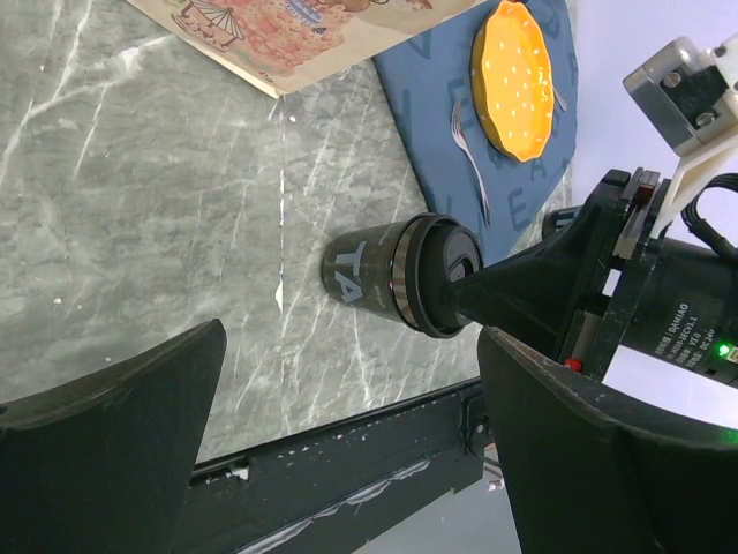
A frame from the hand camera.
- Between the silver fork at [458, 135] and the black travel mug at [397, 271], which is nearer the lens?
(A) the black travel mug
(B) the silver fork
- A
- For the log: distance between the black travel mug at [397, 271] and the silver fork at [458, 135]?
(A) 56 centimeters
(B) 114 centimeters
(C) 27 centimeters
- C
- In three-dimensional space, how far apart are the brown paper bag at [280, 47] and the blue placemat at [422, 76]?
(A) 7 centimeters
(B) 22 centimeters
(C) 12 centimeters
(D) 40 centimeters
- B
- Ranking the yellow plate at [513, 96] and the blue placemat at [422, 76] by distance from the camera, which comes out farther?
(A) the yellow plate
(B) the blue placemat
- A
